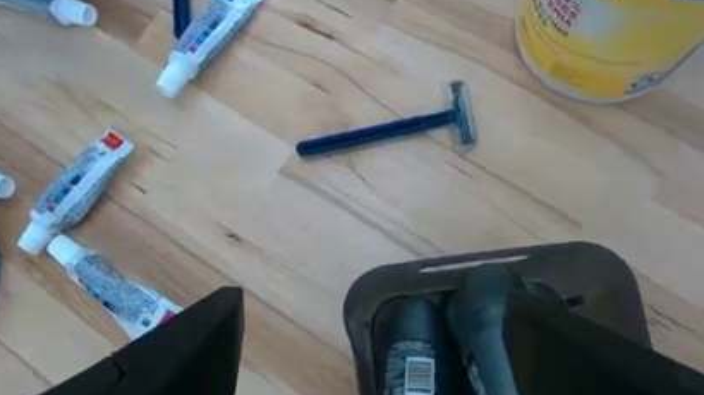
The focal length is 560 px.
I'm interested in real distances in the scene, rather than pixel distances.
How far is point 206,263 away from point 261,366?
76 millimetres

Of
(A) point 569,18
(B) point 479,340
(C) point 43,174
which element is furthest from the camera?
(C) point 43,174

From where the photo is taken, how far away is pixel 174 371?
0.225 ft

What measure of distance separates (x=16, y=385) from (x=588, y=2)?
40.8cm

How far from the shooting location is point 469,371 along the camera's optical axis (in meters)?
0.26

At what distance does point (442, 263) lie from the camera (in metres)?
0.28

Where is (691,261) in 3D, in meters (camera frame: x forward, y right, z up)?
(0.341, 0.202, -0.039)

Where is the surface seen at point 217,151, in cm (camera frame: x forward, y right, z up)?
(37.9, -9.3, 3.1)

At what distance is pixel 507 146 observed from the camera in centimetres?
36.6

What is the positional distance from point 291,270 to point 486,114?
16.4cm

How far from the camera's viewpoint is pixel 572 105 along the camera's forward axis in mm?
371

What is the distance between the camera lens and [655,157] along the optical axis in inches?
14.10

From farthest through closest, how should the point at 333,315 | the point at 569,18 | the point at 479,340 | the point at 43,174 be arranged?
the point at 43,174, the point at 333,315, the point at 569,18, the point at 479,340

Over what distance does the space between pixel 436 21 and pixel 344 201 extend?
0.14 m

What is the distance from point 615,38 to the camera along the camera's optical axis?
0.971 feet

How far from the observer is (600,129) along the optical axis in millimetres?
365

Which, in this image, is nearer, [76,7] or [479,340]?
[479,340]

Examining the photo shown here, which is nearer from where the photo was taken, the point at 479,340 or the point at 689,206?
the point at 479,340

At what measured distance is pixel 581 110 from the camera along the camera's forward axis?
0.37 metres

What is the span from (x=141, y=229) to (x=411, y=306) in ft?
0.63

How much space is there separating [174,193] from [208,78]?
87 millimetres

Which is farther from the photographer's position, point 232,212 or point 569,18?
point 232,212

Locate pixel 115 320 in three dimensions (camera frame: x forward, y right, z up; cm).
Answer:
(34.4, -15.1, -7.8)
